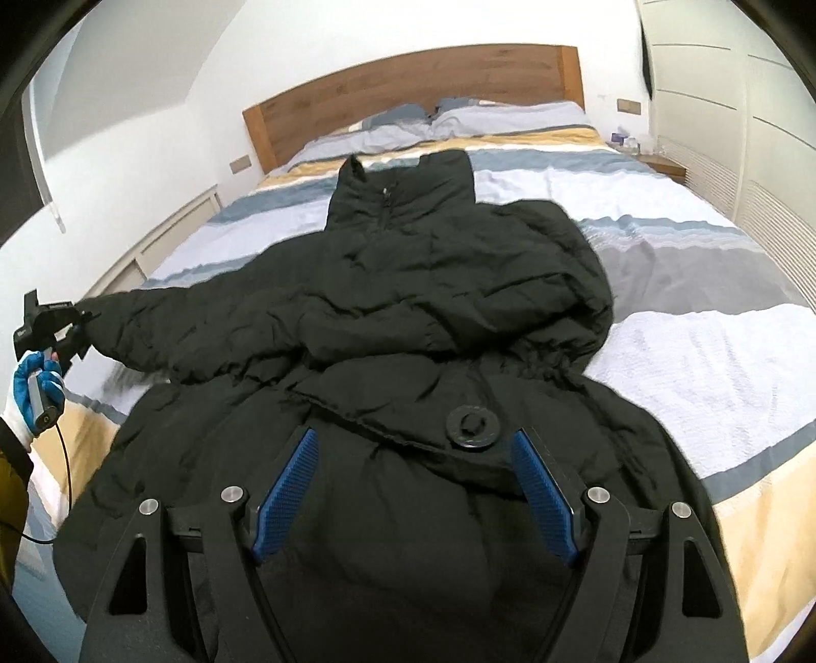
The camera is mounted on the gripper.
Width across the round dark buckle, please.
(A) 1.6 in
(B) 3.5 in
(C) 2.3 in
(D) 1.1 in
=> (D) 1.1 in
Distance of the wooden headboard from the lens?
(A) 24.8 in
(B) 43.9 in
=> (B) 43.9 in
